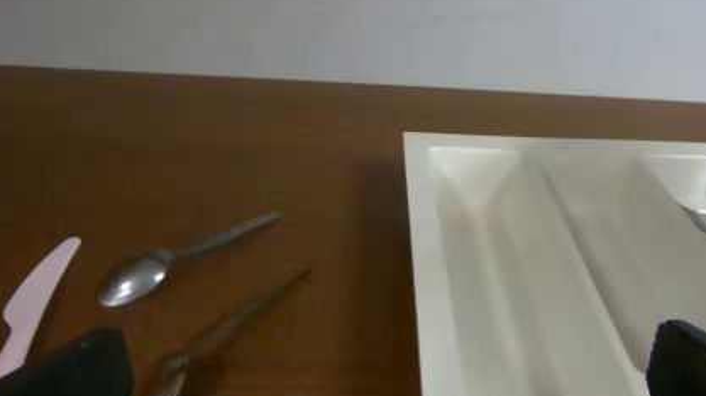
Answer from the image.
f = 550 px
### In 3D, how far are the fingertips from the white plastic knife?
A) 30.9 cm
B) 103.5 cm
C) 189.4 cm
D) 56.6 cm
A

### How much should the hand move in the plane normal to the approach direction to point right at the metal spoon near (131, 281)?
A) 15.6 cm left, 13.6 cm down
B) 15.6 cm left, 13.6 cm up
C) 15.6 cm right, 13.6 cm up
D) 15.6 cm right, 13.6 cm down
A

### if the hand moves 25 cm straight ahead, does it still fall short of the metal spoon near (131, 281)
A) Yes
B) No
B

